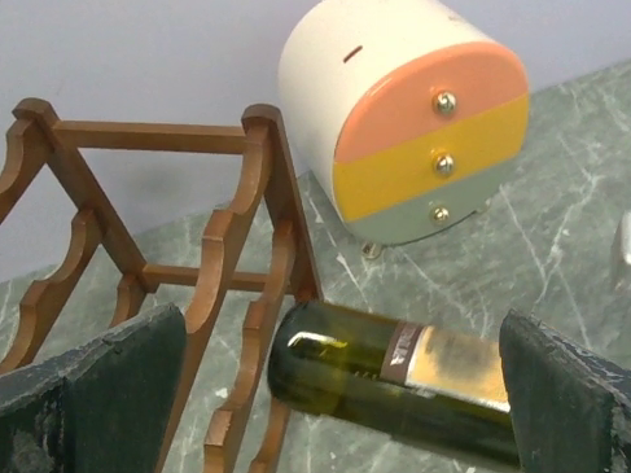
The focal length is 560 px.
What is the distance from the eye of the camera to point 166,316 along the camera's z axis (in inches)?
5.32

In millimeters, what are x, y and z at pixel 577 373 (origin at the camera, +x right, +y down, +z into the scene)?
(46, 24, 93)

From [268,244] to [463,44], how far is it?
339 mm

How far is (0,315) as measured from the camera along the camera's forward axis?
69.9 centimetres

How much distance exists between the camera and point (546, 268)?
0.628 m

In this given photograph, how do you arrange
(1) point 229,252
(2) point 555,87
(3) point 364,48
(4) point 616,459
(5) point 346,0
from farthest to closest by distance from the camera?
1. (2) point 555,87
2. (5) point 346,0
3. (3) point 364,48
4. (1) point 229,252
5. (4) point 616,459

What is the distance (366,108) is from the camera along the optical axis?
1.641ft

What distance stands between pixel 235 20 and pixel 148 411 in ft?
1.876

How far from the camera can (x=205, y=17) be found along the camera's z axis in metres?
0.610

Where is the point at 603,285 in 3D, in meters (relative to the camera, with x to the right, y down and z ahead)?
(0.323, 0.055, 0.601)

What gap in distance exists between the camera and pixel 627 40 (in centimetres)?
83.8

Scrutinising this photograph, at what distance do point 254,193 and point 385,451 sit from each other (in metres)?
0.278

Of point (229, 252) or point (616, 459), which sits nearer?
point (616, 459)

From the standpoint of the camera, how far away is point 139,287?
2.195 ft

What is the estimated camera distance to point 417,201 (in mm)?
607

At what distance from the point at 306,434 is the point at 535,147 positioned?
1.634 feet

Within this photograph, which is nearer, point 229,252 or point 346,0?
point 229,252

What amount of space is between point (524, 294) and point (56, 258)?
583 mm

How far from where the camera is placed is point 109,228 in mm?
603

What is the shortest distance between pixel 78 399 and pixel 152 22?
1.889 feet

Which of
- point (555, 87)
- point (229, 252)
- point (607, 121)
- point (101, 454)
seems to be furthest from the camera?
point (555, 87)

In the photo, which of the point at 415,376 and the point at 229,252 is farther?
the point at 229,252

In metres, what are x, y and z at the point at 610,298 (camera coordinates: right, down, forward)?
(0.327, 0.069, 0.589)
